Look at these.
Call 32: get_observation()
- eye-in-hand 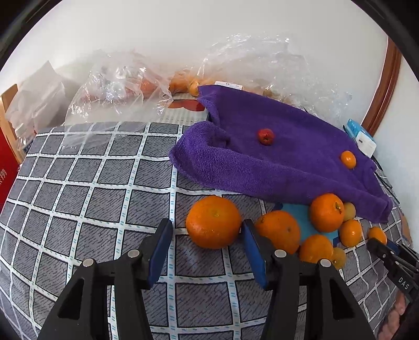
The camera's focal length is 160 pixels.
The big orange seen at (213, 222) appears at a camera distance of 101 mm.
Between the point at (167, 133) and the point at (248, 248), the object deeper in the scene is the point at (167, 133).
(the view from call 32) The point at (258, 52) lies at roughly 263 mm from the camera.
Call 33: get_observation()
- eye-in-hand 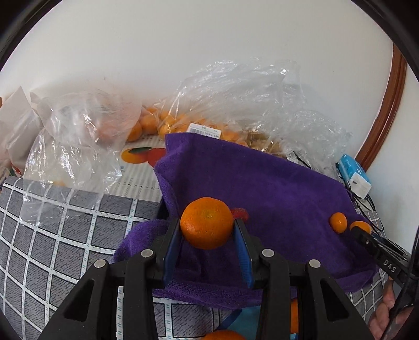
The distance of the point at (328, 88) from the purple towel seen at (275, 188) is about 337 mm.
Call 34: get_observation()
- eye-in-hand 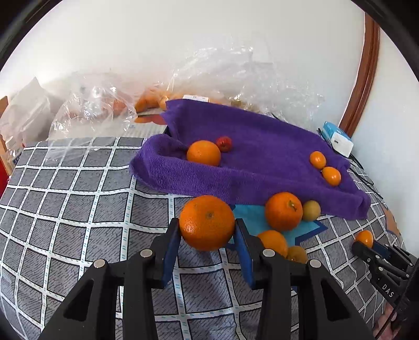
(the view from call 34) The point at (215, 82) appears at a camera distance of 335 mm.
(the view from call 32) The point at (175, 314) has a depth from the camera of 76 mm.
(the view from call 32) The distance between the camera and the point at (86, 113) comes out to 174 mm.
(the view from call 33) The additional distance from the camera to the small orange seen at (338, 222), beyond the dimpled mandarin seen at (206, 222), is 85 mm.
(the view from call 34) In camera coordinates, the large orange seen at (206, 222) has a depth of 100 mm.
